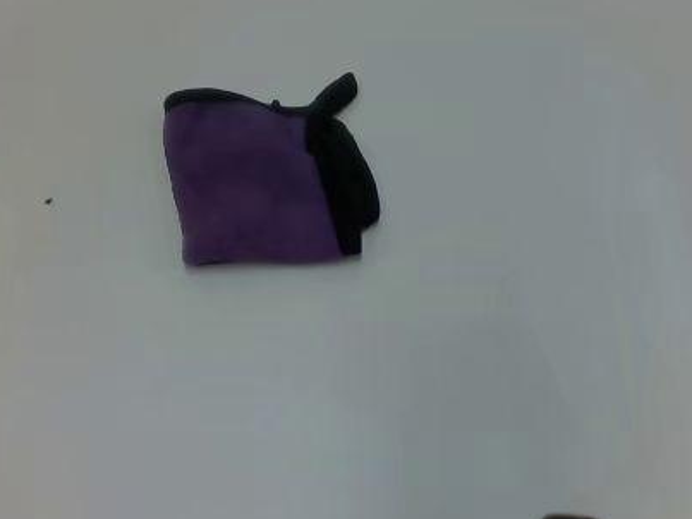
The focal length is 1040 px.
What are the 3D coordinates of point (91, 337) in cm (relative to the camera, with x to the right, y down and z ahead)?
(-13.0, 4.0, 53.7)

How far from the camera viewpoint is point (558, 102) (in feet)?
2.037

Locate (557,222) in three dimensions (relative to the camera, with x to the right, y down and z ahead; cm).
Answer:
(11.6, -2.0, 57.3)

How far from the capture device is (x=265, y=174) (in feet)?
1.884

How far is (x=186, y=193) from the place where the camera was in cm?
57.2

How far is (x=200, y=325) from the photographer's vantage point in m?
0.540

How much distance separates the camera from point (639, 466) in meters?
0.494

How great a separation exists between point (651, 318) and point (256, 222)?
0.698 feet

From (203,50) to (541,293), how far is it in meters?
0.259

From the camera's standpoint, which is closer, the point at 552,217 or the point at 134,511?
the point at 134,511

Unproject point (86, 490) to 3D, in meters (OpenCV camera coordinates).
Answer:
(-0.122, 0.109, 0.491)

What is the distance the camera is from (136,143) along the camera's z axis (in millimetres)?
607

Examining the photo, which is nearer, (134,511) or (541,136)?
(134,511)

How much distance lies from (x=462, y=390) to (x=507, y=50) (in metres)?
0.234

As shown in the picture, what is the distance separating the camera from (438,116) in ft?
2.021

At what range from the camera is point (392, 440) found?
0.502m

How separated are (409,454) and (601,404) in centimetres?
9.9

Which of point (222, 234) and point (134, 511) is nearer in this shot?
point (134, 511)

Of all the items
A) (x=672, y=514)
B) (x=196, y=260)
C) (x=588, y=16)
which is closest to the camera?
(x=672, y=514)

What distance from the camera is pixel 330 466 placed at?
496mm

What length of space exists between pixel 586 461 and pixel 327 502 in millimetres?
125

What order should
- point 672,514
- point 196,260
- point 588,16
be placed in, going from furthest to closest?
point 588,16, point 196,260, point 672,514

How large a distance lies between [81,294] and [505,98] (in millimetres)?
269
